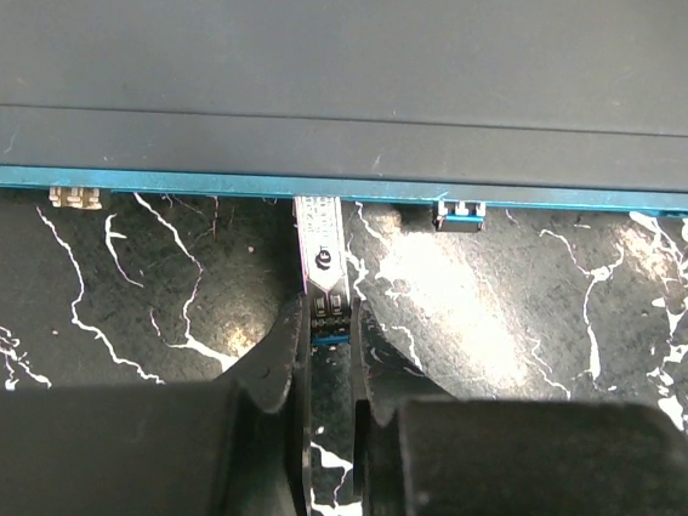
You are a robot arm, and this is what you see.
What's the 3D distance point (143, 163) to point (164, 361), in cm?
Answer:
7.8 centimetres
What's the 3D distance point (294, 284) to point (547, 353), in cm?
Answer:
9.8 centimetres
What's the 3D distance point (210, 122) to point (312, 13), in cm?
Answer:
4.0 centimetres
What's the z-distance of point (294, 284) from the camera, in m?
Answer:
0.171 metres
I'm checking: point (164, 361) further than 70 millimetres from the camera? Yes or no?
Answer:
yes
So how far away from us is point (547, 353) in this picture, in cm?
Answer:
17.7 centimetres
